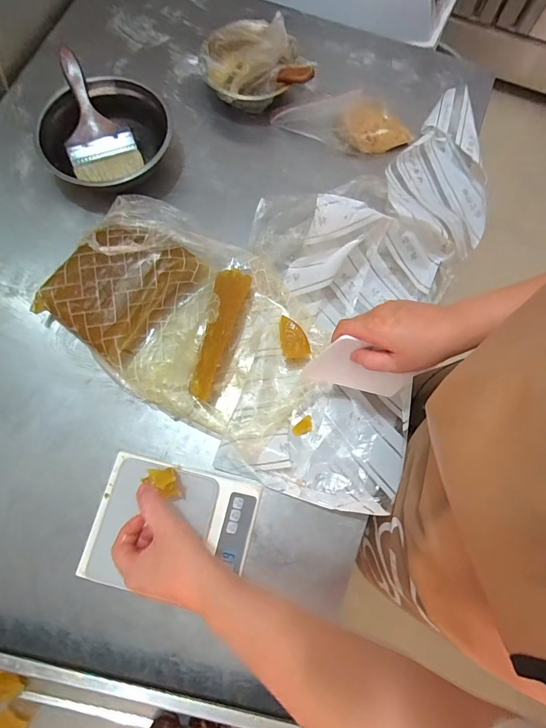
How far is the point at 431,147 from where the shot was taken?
0.640m

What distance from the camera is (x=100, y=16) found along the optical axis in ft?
2.410

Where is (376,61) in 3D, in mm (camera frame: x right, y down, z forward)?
(188, -551, 704)

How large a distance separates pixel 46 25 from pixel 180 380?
2.345ft

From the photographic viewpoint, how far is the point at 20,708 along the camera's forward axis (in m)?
0.431

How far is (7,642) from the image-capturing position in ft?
1.489

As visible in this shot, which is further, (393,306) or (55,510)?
(55,510)

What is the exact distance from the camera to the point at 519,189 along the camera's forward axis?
1.769 metres

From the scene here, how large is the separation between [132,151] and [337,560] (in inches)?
26.65

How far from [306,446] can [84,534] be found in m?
0.302

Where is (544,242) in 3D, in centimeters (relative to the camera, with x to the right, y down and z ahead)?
(127.9, -57.3, 182.3)

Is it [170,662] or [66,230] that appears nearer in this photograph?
[170,662]

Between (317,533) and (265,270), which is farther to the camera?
(265,270)

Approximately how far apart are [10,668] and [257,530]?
29.4 centimetres

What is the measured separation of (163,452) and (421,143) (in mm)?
609

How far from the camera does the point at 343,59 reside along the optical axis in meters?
0.703

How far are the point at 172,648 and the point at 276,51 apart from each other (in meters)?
0.872

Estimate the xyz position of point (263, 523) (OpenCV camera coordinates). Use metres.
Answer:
(-0.012, 0.203, 0.494)

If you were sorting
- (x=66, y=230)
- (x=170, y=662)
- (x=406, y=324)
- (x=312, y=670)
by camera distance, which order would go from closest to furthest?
(x=312, y=670), (x=406, y=324), (x=170, y=662), (x=66, y=230)

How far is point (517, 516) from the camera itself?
212 millimetres

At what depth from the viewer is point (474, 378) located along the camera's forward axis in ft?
0.915

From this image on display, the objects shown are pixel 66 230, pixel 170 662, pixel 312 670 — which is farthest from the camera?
pixel 66 230

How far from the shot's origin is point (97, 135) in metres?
0.605
